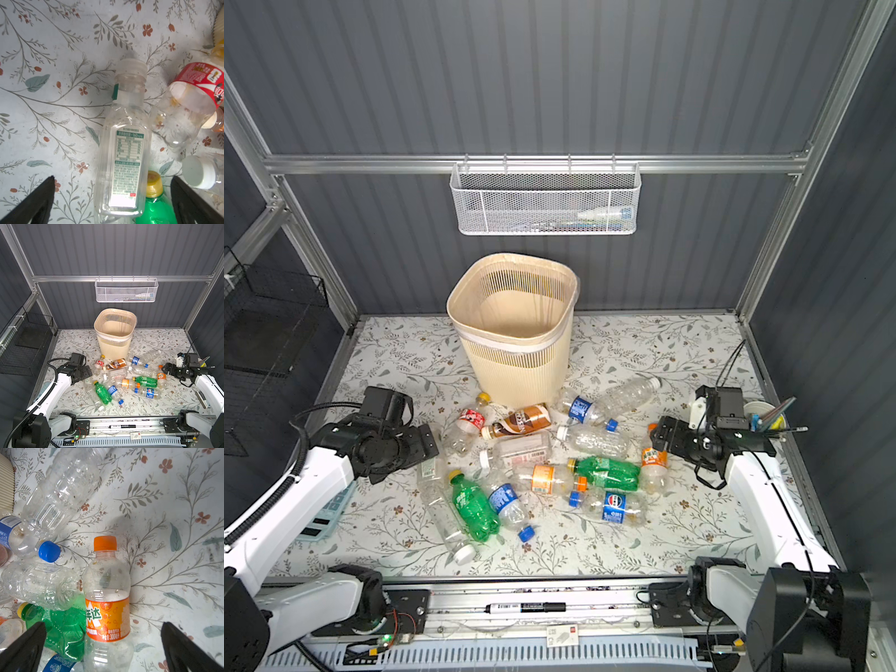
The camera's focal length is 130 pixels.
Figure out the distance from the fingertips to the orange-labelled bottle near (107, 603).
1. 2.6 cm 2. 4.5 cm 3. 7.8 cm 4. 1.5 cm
2
